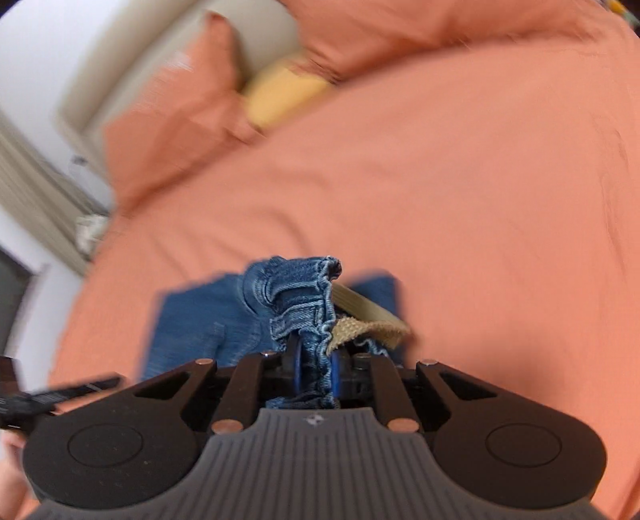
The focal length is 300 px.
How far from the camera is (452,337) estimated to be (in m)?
0.210

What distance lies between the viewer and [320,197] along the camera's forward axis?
1.213 ft

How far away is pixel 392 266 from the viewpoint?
26.9 cm

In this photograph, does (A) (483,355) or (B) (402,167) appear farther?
(B) (402,167)

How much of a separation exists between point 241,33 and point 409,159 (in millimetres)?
651

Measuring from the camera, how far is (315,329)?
0.127m

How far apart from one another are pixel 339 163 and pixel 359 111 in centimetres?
13.2

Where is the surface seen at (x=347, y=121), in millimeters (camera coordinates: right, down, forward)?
(42, -241, 437)

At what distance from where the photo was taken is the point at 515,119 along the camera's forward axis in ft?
0.887

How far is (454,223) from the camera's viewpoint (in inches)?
10.07

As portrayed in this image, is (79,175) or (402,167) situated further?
(79,175)

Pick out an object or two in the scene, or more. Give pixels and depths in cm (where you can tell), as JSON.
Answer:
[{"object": "jeans", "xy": [291, 296], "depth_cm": 14.1}, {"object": "tan webbing strip", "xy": [371, 329]}]

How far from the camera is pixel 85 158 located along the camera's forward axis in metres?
1.024

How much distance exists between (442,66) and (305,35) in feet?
1.021

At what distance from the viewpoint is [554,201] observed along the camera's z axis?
208 mm

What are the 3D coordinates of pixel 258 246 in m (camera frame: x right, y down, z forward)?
(-0.084, -0.033, 0.385)

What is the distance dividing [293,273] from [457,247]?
167 millimetres

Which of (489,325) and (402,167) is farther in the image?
(402,167)
